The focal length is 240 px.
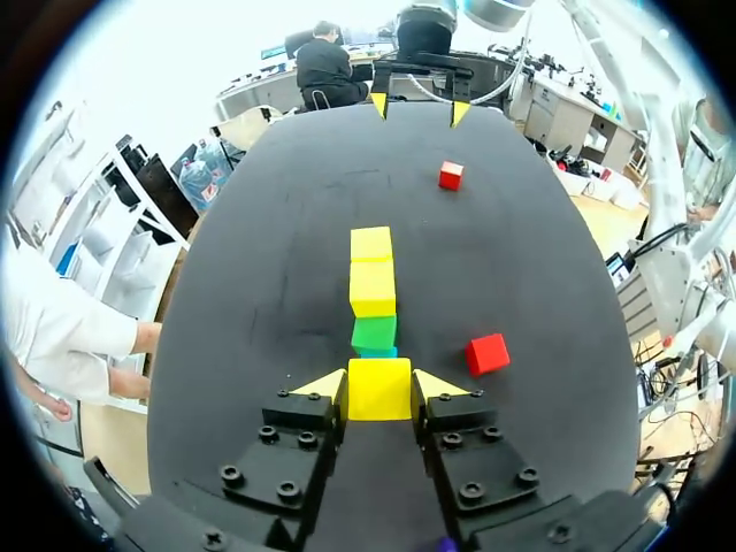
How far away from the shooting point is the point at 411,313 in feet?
0.808

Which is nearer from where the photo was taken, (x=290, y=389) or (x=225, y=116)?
(x=290, y=389)

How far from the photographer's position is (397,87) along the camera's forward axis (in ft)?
6.417

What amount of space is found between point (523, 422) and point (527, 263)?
0.189 meters

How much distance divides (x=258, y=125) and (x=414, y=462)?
1680 mm

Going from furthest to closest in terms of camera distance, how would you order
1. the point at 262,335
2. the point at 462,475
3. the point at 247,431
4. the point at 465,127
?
1. the point at 465,127
2. the point at 262,335
3. the point at 247,431
4. the point at 462,475

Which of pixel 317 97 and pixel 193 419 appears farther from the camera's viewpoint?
pixel 317 97

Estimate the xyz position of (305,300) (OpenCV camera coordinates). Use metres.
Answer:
(-0.083, 0.022, 0.263)

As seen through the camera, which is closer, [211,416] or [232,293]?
[211,416]

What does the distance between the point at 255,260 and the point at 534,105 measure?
224.3 cm

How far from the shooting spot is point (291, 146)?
456 millimetres

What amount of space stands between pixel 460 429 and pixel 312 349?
0.196m

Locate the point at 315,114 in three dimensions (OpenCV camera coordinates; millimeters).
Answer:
(-181, -476, 556)

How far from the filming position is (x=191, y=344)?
0.240 meters

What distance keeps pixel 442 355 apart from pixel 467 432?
0.165 metres

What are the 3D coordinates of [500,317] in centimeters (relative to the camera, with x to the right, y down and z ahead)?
(13.0, 4.0, 23.4)

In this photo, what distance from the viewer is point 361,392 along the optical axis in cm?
10.2

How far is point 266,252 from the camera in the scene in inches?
11.94

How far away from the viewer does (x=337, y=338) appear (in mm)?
238

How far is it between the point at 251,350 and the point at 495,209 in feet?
1.205

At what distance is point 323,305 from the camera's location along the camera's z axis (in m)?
0.258

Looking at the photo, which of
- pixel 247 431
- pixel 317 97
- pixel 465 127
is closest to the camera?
pixel 247 431

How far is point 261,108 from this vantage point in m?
1.029
